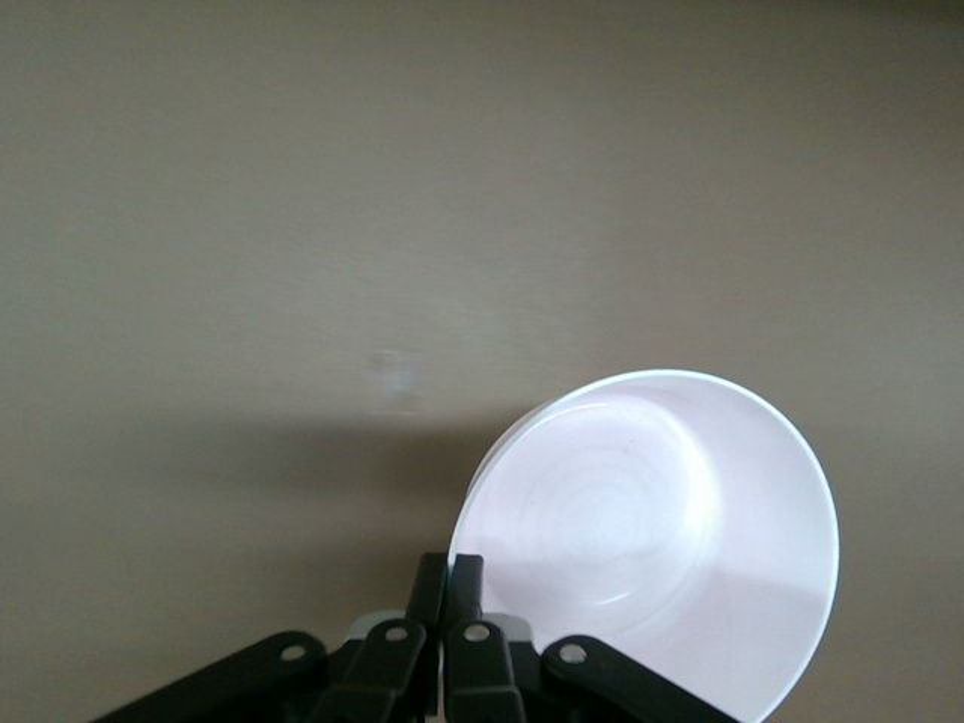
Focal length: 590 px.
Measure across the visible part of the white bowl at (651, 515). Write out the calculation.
Actual size ≈ 11.0 cm
Edge pixels: (483, 462), (835, 586)
Size in the image = √((835 - 483)² + (586 - 462)²) = 373 px
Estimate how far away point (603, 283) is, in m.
0.286
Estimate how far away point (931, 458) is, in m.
0.304
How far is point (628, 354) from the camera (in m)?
0.288
